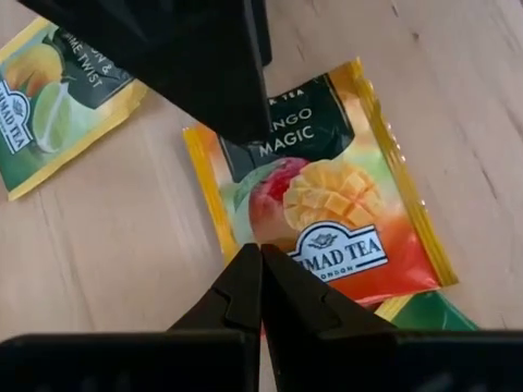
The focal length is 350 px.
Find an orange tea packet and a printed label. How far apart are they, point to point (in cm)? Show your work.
Orange tea packet: pixel (309, 191), depth ≈ 11.7 cm
Printed label: pixel (337, 252), depth ≈ 11.2 cm
Difference in the image plane ≈ 2.1 cm
Depth difference = 11.7 − 11.2 = 0.5 cm
Total distance = √(difference in the image plane² + depth difference²) = √(2.1² + 0.5²) = 2.2 cm
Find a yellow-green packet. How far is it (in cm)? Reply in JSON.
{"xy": [51, 93], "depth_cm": 14.8}
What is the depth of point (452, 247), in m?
0.105
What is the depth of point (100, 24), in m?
0.065
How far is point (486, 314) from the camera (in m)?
0.101
